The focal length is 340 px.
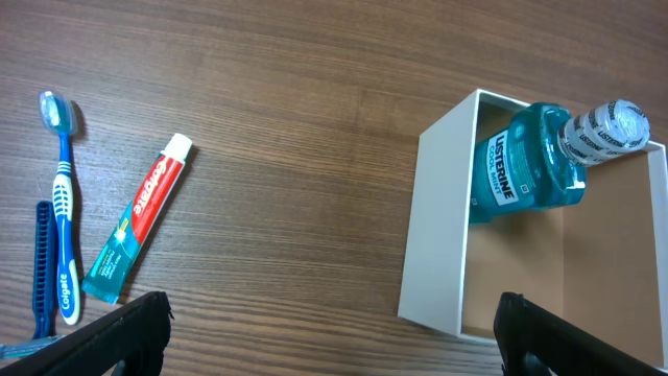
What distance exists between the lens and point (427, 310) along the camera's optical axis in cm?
25.8

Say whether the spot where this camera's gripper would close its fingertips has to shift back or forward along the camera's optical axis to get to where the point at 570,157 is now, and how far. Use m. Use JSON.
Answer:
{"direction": "forward", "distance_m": 0.122}

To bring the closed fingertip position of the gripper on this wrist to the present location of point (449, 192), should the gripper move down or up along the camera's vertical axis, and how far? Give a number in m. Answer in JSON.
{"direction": "up", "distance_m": 0.031}

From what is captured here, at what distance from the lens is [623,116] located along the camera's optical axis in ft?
0.616

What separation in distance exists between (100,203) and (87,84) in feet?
0.369

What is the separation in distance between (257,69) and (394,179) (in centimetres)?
17.7

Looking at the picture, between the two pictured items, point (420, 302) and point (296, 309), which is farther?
point (296, 309)

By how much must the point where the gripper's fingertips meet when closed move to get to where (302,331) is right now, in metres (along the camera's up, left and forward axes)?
(-0.090, 0.027, 0.198)

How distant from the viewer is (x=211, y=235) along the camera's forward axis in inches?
11.66

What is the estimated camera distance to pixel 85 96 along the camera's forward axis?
30.1 cm

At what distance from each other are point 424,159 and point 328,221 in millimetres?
112

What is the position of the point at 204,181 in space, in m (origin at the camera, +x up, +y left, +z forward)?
(0.007, 0.118, 0.306)

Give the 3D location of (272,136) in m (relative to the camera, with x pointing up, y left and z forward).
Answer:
(0.051, 0.059, 0.329)

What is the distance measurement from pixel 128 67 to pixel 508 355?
0.366 m

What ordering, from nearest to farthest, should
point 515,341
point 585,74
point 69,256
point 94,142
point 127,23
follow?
point 515,341 < point 69,256 < point 94,142 < point 127,23 < point 585,74

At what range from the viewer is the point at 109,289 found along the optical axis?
10.34 inches

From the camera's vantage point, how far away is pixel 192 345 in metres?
0.274

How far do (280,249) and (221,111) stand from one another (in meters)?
0.143

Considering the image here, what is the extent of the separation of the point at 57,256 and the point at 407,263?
0.292 m

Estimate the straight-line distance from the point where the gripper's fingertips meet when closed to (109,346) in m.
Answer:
0.053

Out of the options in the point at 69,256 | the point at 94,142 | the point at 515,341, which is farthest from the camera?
the point at 94,142

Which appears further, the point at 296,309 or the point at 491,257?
the point at 491,257

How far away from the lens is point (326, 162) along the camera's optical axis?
33.3 cm

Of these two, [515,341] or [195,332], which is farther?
[195,332]

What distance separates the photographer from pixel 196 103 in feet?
1.052

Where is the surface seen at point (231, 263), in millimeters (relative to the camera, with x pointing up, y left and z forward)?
(-65, 90, 294)

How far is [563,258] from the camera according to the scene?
36.3 cm
